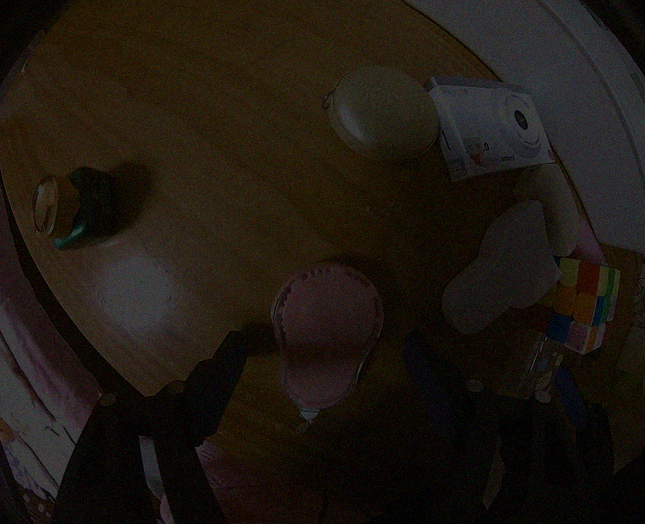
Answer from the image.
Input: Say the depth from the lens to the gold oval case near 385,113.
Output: Approximately 8.8 cm
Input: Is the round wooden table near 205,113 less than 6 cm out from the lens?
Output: No
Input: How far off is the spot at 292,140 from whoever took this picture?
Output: Approximately 10.2 cm
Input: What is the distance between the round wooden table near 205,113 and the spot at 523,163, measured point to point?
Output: Approximately 15.7 cm
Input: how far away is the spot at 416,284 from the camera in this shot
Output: Approximately 11.3 cm
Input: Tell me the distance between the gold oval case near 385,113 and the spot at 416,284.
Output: Approximately 7.6 cm
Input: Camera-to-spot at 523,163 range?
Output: Approximately 9.2 cm
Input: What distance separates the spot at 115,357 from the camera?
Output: Approximately 10.2 cm
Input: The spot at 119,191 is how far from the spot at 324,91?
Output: Approximately 11.1 cm
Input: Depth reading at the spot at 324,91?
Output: Approximately 10.1 cm
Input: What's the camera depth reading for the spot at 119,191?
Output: Approximately 9.5 cm
